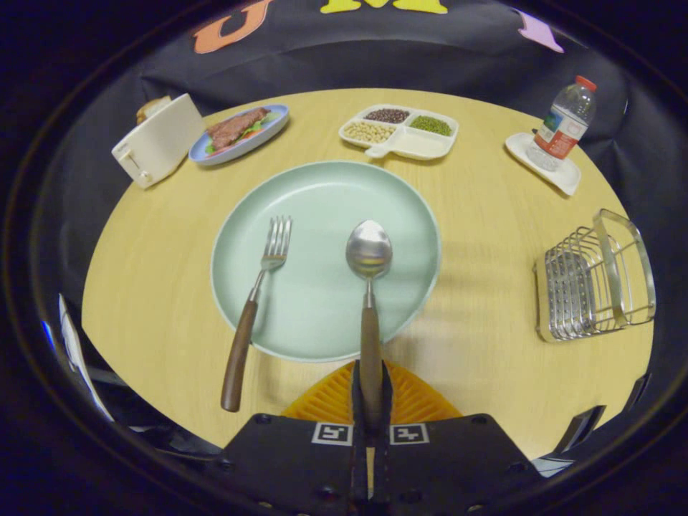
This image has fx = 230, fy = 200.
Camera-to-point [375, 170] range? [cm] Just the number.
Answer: 22.7
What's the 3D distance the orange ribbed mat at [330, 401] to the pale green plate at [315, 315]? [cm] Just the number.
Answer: 10.2
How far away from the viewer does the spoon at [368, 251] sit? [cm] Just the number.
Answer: 19.3
